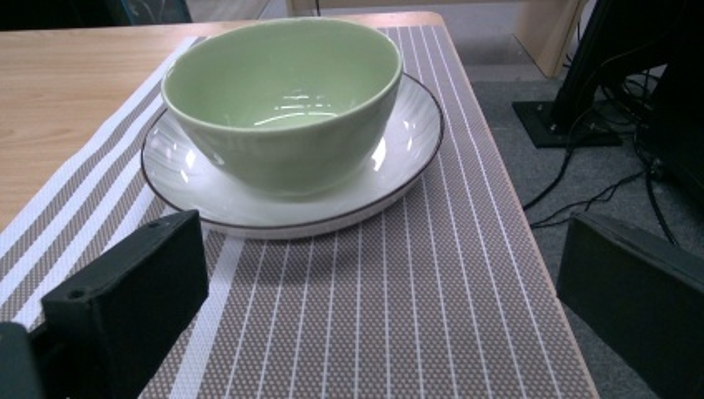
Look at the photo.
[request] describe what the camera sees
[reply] A green bowl on a white plate sits on a striped placemat on a table, with dark gripper fingers at both sides and some black cables on the floor to the right.
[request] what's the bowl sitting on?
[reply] The bowl is sitting on a white plate with a dark rim.
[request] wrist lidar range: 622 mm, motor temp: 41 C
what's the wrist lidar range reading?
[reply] The wrist lidar range reads 622 mm.
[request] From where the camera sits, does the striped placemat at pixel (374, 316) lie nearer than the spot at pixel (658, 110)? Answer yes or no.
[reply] Yes
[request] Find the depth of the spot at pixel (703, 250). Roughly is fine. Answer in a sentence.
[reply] It's about 0.95 meters away.
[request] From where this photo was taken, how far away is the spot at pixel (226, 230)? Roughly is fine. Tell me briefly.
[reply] About 0.17 meters from the camera.
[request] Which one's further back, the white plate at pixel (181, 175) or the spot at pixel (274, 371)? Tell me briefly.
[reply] the white plate at pixel (181, 175)
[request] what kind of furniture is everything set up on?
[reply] A wooden table
